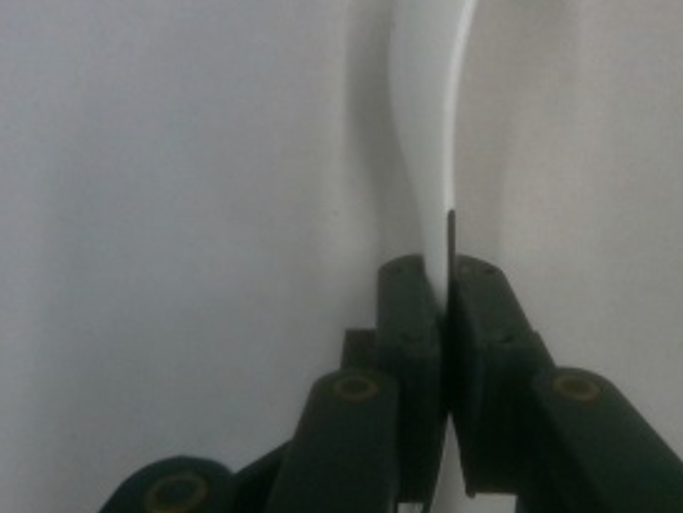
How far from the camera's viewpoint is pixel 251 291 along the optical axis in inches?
4.49

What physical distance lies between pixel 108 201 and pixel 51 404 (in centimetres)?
4.2

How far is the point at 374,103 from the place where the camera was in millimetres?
113

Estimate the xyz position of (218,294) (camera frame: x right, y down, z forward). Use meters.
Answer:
(-0.025, 0.008, 0.114)

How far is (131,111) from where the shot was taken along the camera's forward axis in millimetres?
118

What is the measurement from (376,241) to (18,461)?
0.275 feet

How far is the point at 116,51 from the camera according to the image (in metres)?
0.119

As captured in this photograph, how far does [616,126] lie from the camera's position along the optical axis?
0.376 ft

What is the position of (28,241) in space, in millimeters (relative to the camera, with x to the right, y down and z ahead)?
(-64, -3, 116)

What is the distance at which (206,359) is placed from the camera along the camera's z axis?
113mm

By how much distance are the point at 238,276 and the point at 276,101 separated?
0.124 feet

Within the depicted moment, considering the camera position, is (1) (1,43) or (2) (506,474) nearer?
(2) (506,474)

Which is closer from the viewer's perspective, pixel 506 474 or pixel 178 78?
pixel 506 474

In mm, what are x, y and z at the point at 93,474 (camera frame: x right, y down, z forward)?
(-49, 44, 112)

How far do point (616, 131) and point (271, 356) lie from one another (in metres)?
0.089

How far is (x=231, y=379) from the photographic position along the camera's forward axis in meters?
0.113

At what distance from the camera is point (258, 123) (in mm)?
117

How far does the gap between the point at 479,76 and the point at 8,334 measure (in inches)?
4.38

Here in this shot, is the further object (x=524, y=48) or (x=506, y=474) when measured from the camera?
(x=524, y=48)

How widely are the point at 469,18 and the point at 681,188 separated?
0.195 ft

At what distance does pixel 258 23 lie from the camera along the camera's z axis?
119mm
